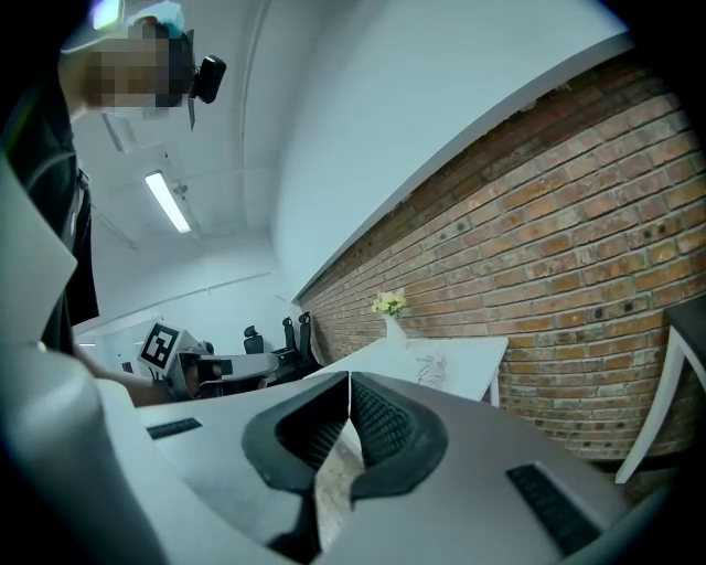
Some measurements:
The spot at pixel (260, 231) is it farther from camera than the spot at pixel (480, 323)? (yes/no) Yes
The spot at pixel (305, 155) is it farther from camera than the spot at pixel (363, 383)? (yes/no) Yes
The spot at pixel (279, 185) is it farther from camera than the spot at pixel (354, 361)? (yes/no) Yes
